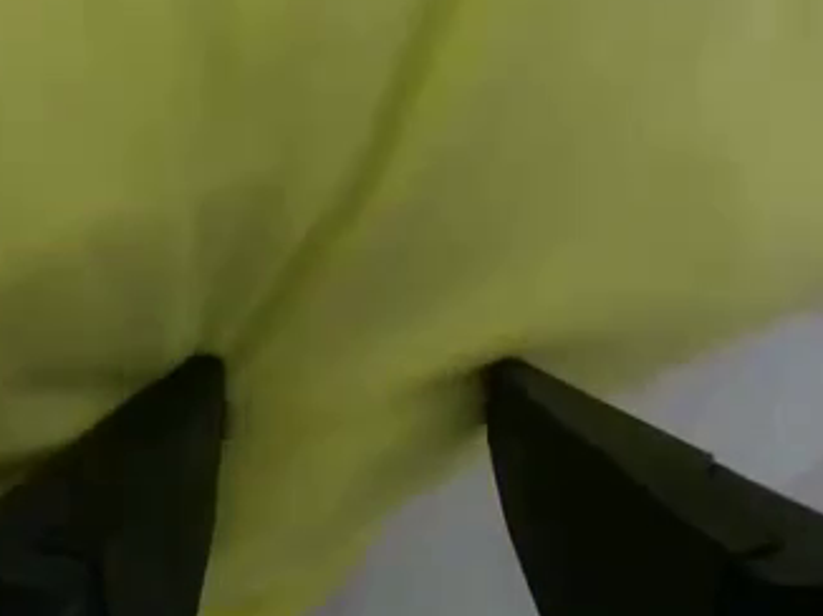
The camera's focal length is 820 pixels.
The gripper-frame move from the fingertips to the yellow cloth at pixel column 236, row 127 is 1.8 centimetres left, 3.4 centimetres up and 1.7 centimetres forward.
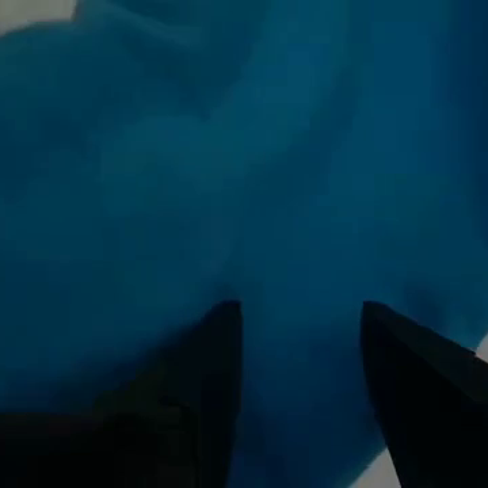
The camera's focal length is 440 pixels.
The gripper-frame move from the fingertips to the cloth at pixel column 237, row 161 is 1.9 centimetres left, 3.6 centimetres up and 2.4 centimetres forward.
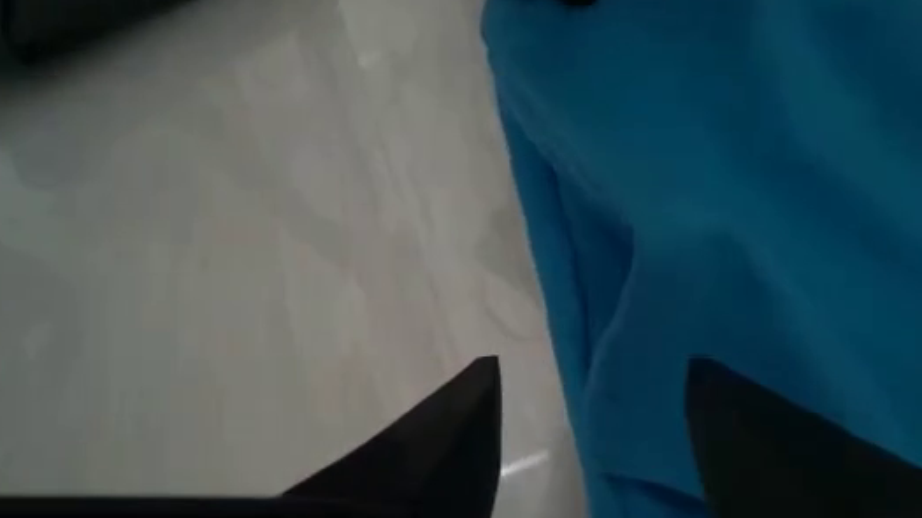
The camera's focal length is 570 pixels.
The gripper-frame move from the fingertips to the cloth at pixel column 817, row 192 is 6.9 centimetres right, 2.3 centimetres up and 6.5 centimetres forward.
